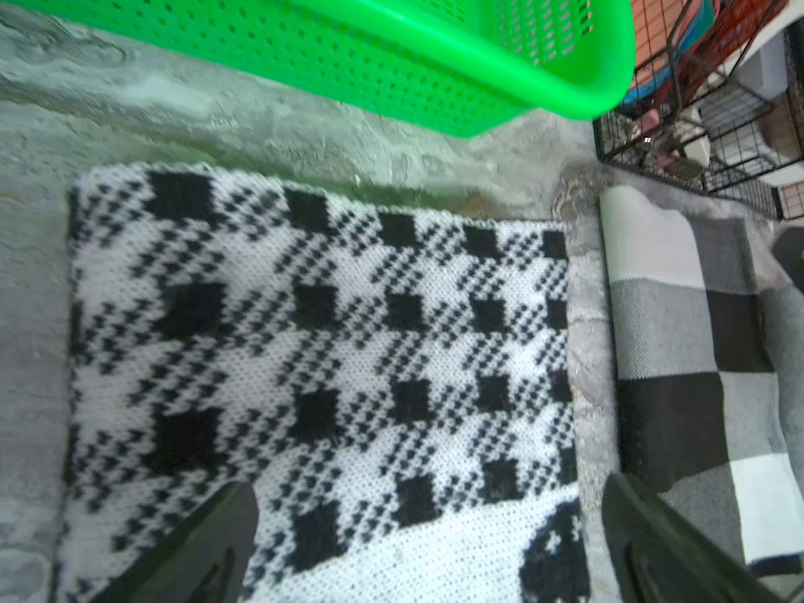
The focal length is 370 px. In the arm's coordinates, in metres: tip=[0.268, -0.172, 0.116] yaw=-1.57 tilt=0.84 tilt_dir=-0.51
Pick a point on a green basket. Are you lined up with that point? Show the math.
Green basket: pixel (447, 38)
Spot straight below the gripper: (357, 450)
Gap right in the image ≈ 0.009 m
Gap up in the image ≈ 0.139 m
Image right, in the arm's axes = (cos(yaw), sin(yaw)) = (cos(-1.57), sin(-1.57)) = (0.001, -1.000)
Image up, in the arm's axes = (-sin(yaw), cos(yaw)) = (1.000, 0.001)
Move = gap right * image right + gap up * image up = 0.009 * (0.001, -1.000) + 0.139 * (1.000, 0.001) = (0.139, -0.009) m
Target = tip + move = (0.268, -0.172) + (0.139, -0.009) = (0.407, -0.181) m
Length of the move = sqrt(0.139^2 + (-0.009)^2) = 0.139 m
Lined up (within 0.02 m)? 0.139 >= 0.02, so no
